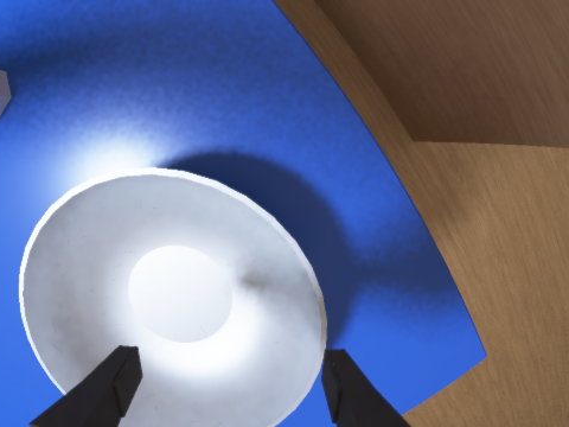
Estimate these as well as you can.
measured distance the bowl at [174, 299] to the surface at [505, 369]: 165.2 centimetres
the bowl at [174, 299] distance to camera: 23.4 centimetres
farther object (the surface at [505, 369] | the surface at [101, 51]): the surface at [505, 369]
